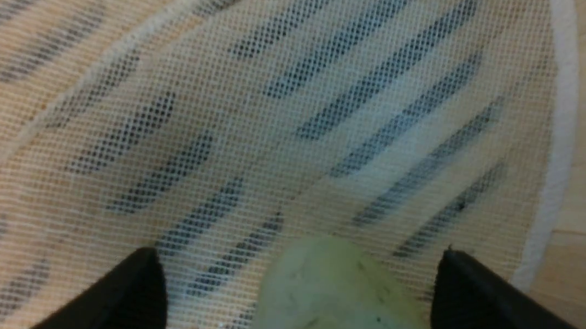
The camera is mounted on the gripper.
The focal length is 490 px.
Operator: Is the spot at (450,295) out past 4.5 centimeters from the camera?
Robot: Yes
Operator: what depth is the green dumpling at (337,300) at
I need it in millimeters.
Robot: The z-distance from the camera to the green dumpling at (337,300) is 118 millimeters.
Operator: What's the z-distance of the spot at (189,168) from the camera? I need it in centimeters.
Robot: The spot at (189,168) is at a depth of 12.0 centimeters.
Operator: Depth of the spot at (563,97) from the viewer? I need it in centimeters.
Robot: The depth of the spot at (563,97) is 13.3 centimeters.
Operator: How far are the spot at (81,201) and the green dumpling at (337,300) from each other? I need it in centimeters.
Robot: The distance from the spot at (81,201) to the green dumpling at (337,300) is 6.4 centimeters.
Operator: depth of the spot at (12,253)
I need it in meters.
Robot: Seen from the camera, the spot at (12,253) lies at a depth of 0.110 meters.
